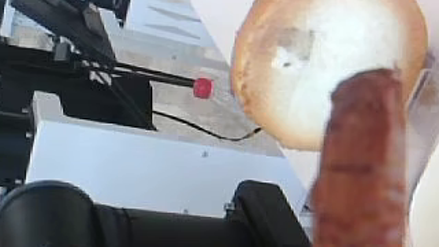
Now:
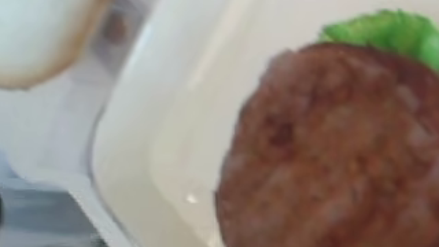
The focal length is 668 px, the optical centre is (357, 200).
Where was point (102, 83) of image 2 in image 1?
[414, 145]
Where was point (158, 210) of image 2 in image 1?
out of view
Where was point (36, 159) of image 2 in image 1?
hidden
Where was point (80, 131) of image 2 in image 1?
hidden
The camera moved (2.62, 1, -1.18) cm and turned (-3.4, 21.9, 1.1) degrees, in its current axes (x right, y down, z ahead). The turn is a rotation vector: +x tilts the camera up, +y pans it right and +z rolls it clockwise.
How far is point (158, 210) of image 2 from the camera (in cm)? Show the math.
Same point in image 1: out of view, so can't triangulate
Depth ≈ 30.2 cm
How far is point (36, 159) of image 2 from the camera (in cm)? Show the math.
Same point in image 1: hidden, so can't triangulate
Depth ≈ 37.5 cm
